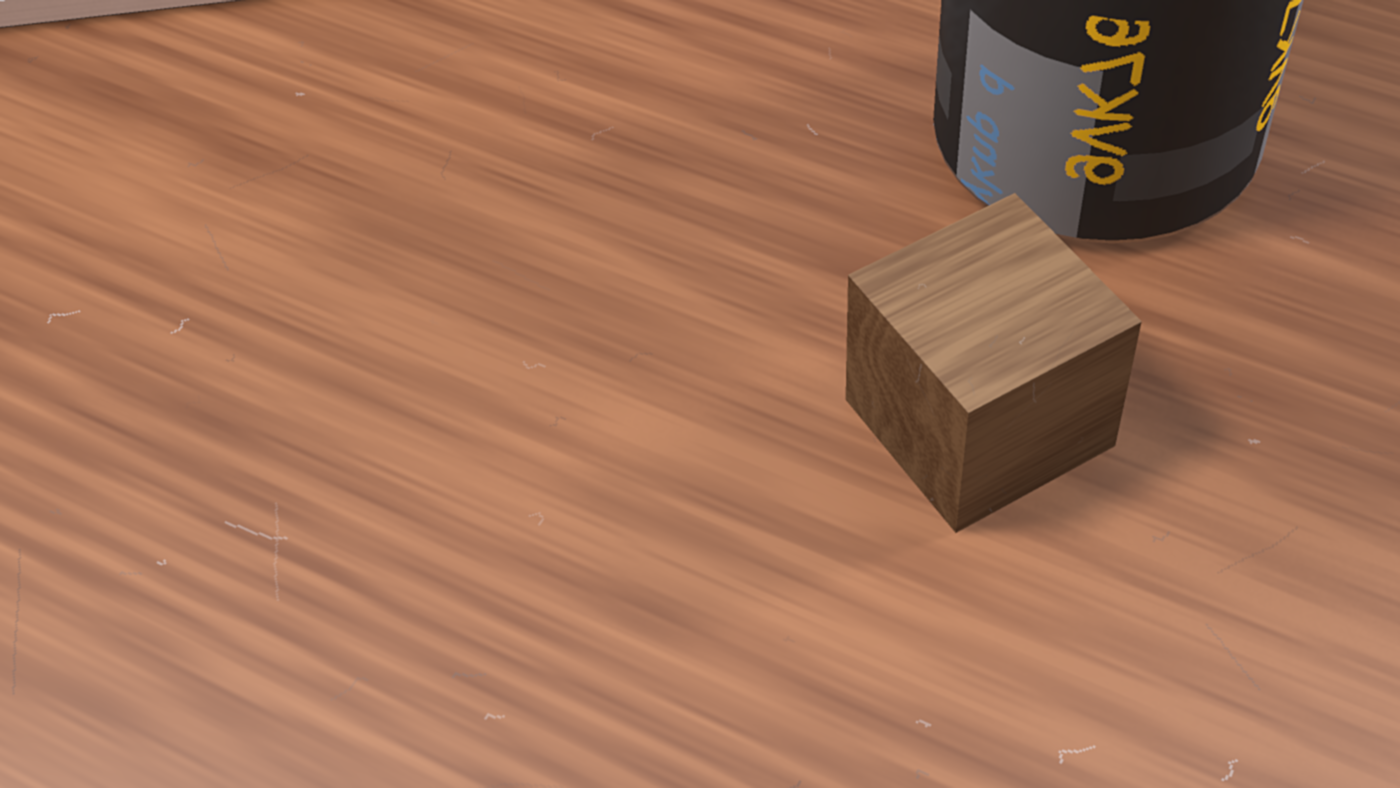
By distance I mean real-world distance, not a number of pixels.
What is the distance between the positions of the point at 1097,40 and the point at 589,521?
0.136 metres

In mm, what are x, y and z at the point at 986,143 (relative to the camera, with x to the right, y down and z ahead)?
(61, -53, 403)

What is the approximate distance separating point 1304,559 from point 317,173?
0.233 meters

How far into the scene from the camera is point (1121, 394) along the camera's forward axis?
1.200ft

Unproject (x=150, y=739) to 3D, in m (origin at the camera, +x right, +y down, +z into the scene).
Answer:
(-0.102, 0.064, 0.350)

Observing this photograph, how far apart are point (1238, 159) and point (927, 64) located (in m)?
0.083

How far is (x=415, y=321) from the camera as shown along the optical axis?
0.409 meters

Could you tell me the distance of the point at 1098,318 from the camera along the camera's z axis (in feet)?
1.150

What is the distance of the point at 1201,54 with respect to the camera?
1.203ft

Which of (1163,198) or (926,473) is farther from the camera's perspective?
(1163,198)

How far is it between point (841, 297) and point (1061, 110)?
62 millimetres

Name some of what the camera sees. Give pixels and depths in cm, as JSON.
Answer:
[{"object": "block", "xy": [987, 359], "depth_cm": 34.6}]

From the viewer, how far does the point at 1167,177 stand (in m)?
0.393

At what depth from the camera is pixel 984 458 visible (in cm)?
35.4

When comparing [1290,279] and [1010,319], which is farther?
[1290,279]

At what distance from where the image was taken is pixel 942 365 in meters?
0.345

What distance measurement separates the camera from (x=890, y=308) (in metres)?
0.354
